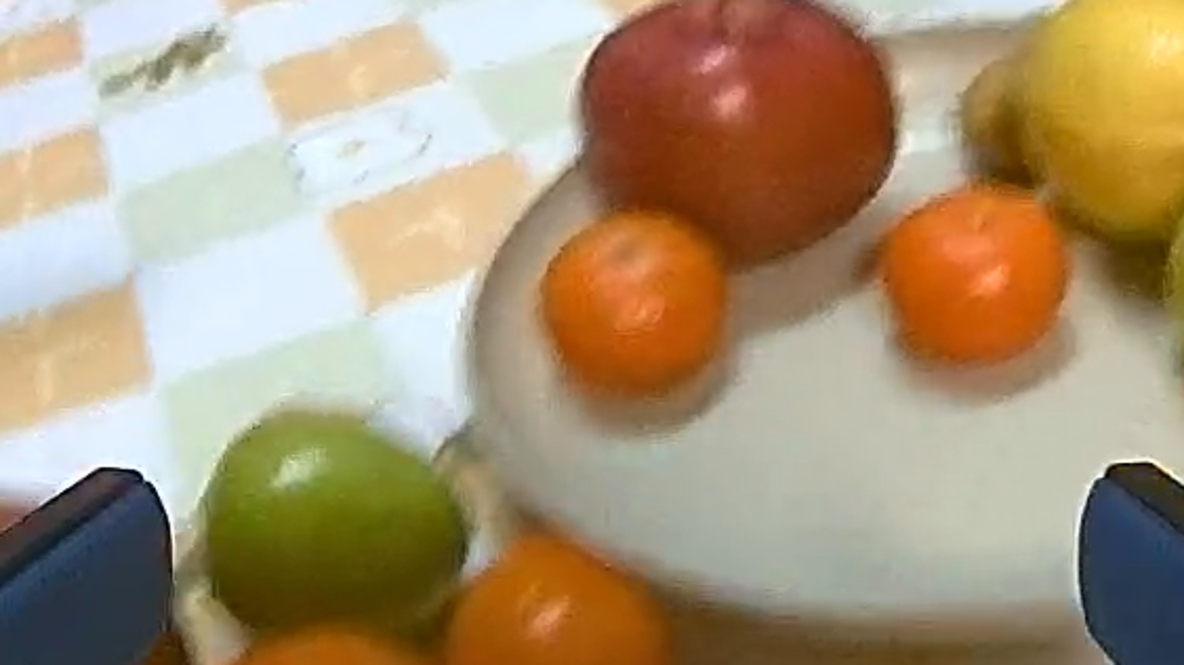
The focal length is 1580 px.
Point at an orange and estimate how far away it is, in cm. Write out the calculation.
Pixel: (972, 274)
Endpoints: (890, 303), (1065, 247)
Span in the image = sqrt((1065 - 890)^2 + (303 - 247)^2) = 184 px
True span ≈ 3.6 cm
Depth = focal length * true span / span in the image = 1580 * 3.6 / 184 = 30.9 cm
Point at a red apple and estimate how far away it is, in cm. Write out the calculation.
Pixel: (739, 112)
Endpoints: (597, 47), (883, 180)
Span in the image = sqrt((883 - 597)^2 + (180 - 47)^2) = 315 px
True span ≈ 6.8 cm
Depth = focal length * true span / span in the image = 1580 * 6.8 / 315 = 34.1 cm
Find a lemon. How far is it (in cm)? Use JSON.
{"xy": [1147, 83], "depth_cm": 30.4}
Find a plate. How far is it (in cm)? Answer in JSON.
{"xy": [831, 482], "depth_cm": 28.8}
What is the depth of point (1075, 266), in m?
0.327
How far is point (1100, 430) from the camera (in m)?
0.284
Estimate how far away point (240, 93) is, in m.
0.502
